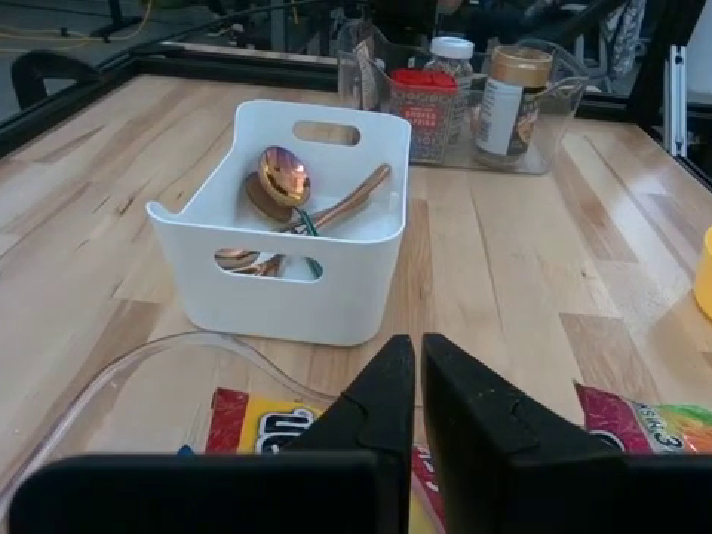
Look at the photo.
Q1. What is the Euclidean distance between the surface at (491,244) and the surface at (275,378)? (Unit: cm) Leave out the unit.
A1. 22.0

Q2. Please tell me the depth of the surface at (100,482) as seen from the camera. (Unit: cm) Leave out the unit.
A2. 3.5

Q3. Of the surface at (83,325) and the surface at (46,451), which one is farther from the camera?
A3. surface at (83,325)

Q4. Say the depth of the surface at (298,416). (Unit: cm) Leave out the unit.
A4. 14.5

